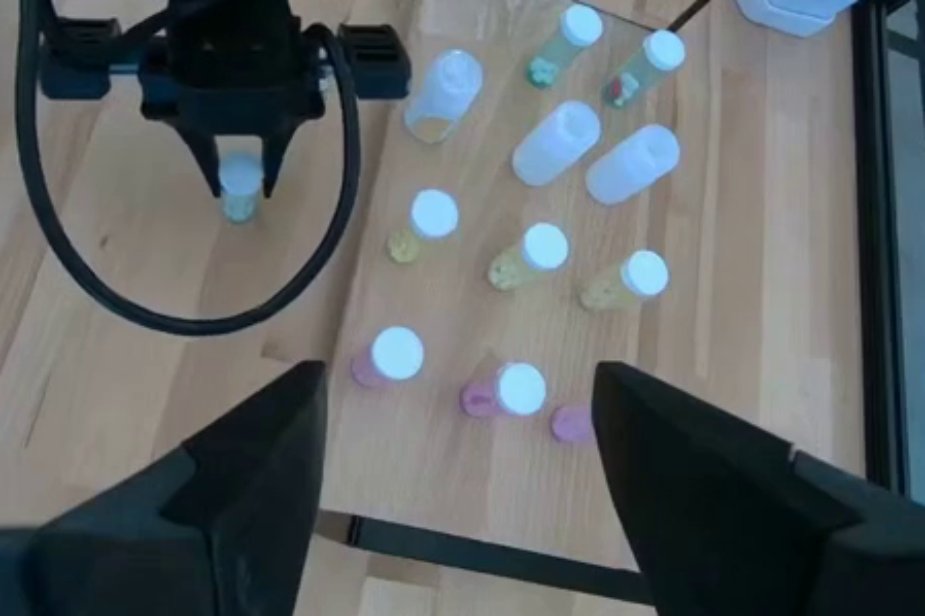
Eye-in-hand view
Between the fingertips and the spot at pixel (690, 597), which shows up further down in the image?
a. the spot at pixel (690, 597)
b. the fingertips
a

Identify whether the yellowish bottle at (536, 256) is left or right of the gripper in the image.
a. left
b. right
b

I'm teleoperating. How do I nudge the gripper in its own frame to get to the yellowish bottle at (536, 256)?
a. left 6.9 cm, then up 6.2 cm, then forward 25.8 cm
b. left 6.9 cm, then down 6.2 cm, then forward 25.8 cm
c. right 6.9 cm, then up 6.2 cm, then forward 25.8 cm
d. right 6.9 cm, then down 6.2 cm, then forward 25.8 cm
d

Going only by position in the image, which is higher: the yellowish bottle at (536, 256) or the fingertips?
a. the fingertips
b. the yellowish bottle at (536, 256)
b

